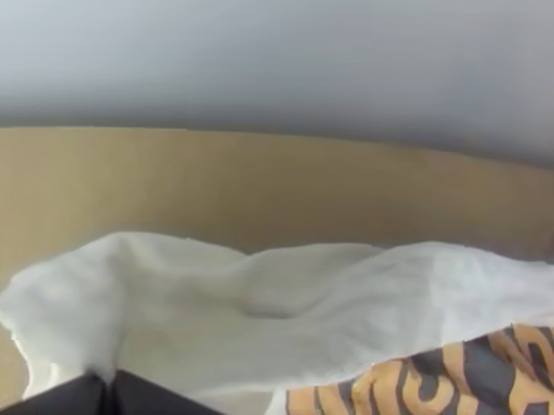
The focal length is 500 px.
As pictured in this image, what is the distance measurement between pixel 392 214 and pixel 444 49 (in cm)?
26.6

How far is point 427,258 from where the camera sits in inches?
10.74

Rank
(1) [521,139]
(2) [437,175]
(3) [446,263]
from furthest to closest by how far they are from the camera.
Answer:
(1) [521,139], (2) [437,175], (3) [446,263]

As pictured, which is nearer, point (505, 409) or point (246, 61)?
point (505, 409)

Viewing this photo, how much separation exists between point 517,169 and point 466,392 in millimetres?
358

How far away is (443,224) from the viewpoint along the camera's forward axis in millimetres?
417

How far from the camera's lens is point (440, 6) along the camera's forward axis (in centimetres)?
49.7

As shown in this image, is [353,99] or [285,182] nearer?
[285,182]

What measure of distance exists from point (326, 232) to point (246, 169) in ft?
0.235

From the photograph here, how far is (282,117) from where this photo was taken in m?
0.541

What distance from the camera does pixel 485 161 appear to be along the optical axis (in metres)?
0.541

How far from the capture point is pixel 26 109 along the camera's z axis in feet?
1.350

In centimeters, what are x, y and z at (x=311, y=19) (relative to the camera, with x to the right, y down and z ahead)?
(4.3, -17.8, 45.9)

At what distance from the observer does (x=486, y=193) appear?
0.492 m

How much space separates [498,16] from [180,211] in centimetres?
47.4

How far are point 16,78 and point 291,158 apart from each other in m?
0.246

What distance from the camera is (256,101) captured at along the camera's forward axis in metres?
0.512

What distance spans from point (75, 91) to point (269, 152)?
0.189 m

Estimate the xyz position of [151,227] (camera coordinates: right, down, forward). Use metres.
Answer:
(-0.075, 0.012, 0.289)

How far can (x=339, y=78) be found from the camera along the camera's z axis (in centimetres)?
52.7

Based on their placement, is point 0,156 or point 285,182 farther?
point 285,182

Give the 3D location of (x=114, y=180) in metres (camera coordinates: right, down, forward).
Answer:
(-0.102, -0.018, 0.304)

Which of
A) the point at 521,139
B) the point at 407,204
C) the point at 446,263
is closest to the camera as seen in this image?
the point at 446,263
